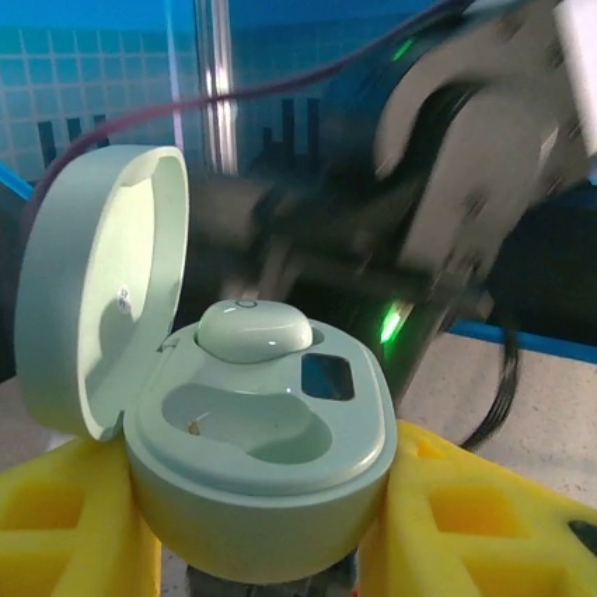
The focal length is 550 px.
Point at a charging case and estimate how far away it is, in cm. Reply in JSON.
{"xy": [259, 460], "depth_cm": 6.6}
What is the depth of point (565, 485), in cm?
45.7
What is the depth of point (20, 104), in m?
0.63
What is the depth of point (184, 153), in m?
0.87
